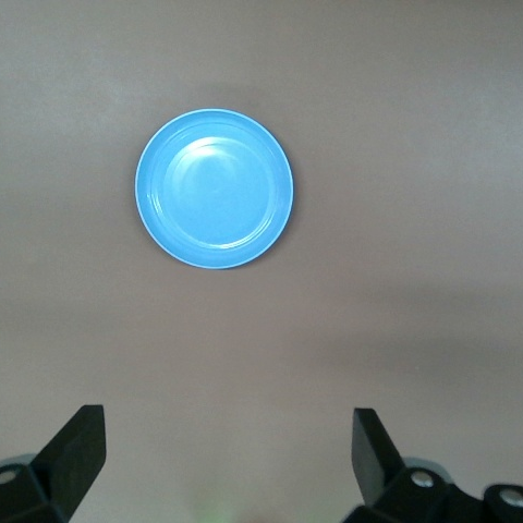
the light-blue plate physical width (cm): 20.0
